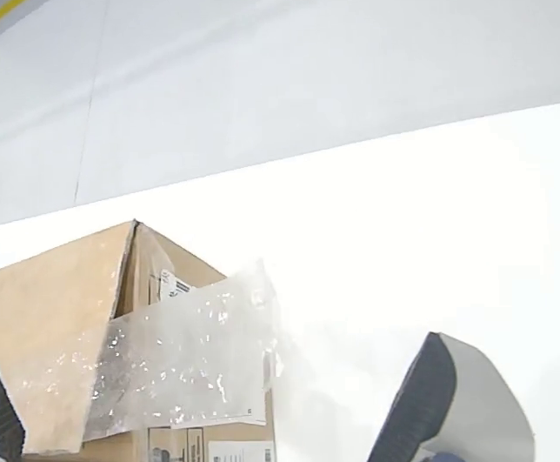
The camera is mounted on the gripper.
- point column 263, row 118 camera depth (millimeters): 1226
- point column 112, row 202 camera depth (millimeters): 469
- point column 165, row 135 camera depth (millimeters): 1359
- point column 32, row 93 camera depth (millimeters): 1790
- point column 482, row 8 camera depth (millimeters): 1105
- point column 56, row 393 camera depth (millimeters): 172
